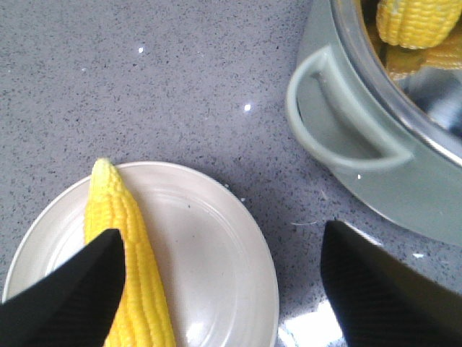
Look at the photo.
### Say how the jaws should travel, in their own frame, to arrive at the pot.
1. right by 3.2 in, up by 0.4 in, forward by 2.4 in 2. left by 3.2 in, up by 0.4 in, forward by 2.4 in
1

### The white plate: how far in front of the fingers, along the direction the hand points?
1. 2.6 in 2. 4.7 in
2

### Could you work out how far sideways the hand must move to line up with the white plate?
left by 0.1 in

